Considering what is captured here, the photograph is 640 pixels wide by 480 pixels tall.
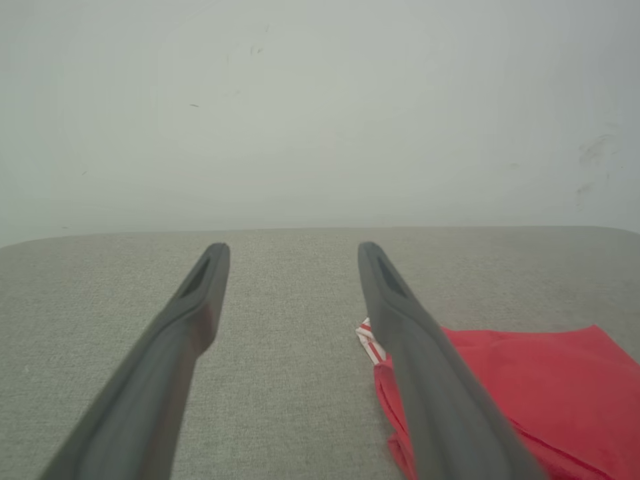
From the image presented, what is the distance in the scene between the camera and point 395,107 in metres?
0.600

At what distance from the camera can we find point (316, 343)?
282 millimetres

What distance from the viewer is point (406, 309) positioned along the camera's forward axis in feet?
0.249

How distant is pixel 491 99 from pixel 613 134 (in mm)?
324

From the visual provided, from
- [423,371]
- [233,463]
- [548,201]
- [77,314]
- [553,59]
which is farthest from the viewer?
[548,201]

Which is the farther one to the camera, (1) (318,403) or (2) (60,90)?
(2) (60,90)

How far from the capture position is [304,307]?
1.053ft

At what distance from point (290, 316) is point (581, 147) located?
766 millimetres

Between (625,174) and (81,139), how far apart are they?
115.1cm

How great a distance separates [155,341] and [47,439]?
0.713 feet

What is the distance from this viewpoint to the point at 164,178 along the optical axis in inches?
23.20

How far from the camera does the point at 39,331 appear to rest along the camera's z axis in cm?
27.3

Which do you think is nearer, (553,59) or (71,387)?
(71,387)

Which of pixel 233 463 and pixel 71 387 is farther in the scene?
pixel 71 387

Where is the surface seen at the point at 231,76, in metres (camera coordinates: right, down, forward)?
(-0.146, -0.274, 0.531)

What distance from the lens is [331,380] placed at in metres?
0.252

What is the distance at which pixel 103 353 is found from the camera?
0.843 ft

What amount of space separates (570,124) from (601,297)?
18.90 inches

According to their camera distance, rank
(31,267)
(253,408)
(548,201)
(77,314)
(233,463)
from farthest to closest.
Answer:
(548,201)
(31,267)
(77,314)
(253,408)
(233,463)

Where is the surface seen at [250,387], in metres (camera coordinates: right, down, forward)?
(-0.051, 0.108, 0.242)

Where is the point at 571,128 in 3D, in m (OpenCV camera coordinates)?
(0.528, -0.234, 0.683)

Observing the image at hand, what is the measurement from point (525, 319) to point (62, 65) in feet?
2.363

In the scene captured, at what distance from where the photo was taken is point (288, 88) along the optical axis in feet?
1.819
